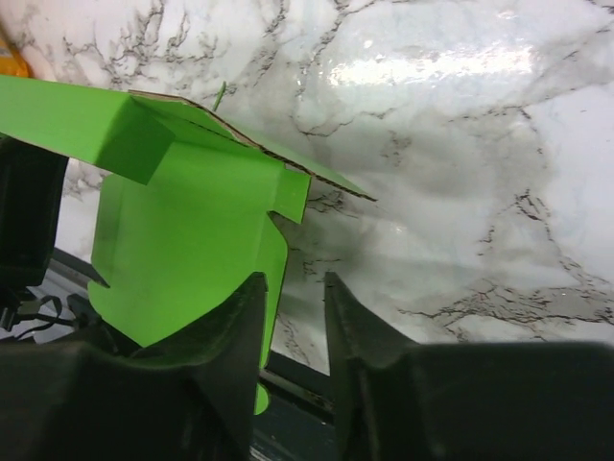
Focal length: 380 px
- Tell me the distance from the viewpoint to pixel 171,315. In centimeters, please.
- 21.2 centimeters
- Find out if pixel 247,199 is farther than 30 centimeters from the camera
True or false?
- false
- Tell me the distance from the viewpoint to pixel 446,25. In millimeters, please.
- 150 millimeters
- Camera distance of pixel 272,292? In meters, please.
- 0.172 meters
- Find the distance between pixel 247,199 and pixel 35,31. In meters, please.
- 0.338 meters
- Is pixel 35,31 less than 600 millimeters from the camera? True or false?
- true
